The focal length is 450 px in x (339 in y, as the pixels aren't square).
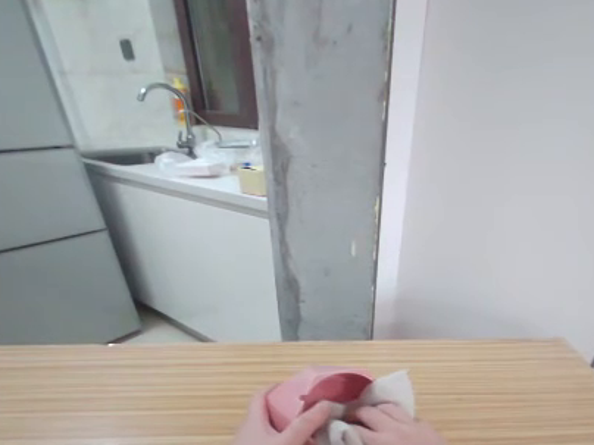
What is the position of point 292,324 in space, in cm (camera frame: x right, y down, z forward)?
(-0.9, 30.4, 99.7)

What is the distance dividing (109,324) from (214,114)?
126.7 cm

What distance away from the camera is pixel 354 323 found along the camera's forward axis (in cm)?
82.7

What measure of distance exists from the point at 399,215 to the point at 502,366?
0.36m

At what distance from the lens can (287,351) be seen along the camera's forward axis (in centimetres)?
58.4

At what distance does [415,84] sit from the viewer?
2.183 feet

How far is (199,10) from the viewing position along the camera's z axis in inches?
80.80

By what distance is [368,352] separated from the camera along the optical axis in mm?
567

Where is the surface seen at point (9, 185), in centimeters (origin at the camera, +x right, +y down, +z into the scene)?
(-77.6, -11.3, 141.1)

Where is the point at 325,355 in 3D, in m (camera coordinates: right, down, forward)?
(0.037, 0.229, 0.566)

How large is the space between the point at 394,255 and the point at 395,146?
23.2cm

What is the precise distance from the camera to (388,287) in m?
0.81

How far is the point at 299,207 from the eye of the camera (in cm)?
85.1

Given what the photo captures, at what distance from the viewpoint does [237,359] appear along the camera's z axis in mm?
566

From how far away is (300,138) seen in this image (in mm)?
789

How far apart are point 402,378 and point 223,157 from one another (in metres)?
1.16
